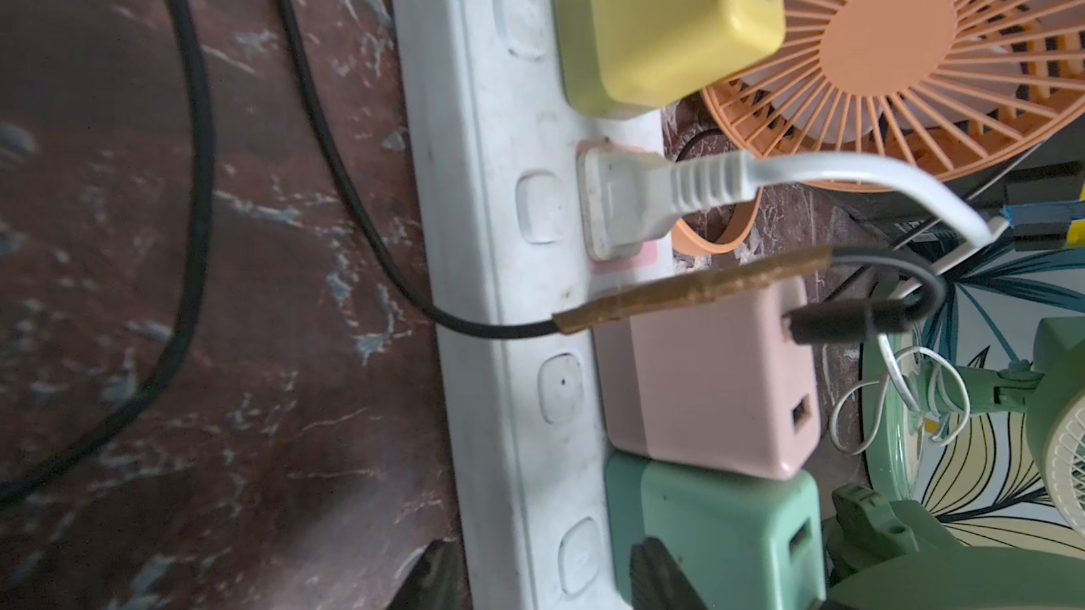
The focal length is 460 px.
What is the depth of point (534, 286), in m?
0.109
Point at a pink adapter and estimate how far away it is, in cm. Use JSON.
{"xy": [704, 372], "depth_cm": 10.0}
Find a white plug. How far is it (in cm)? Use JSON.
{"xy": [641, 189], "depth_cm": 10.9}
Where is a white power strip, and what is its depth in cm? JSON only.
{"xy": [497, 129], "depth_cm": 10.4}
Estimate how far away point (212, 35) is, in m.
0.092
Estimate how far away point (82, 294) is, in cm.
7.8
